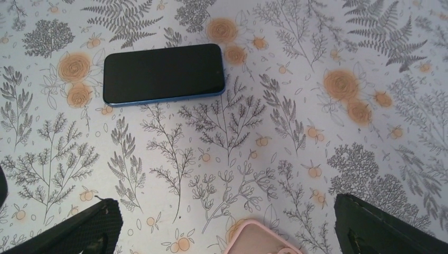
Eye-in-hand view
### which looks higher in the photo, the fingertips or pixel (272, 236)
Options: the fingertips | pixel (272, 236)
the fingertips

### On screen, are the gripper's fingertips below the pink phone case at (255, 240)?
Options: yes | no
no

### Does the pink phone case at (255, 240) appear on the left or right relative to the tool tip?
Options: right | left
right

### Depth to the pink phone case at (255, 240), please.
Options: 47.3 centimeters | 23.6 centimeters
23.6 centimeters

